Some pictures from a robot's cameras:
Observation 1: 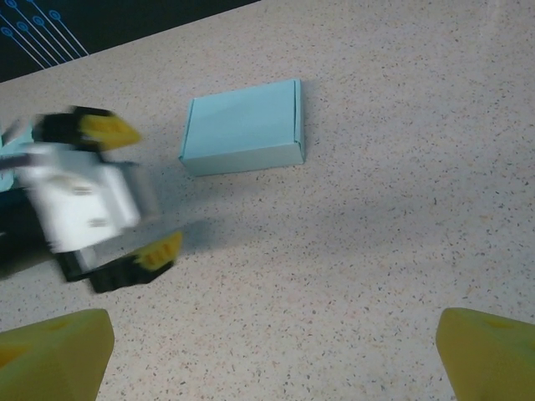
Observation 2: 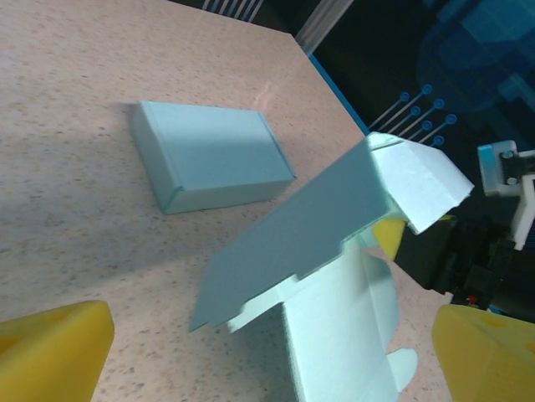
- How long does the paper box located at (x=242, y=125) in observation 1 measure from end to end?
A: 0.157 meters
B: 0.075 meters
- A
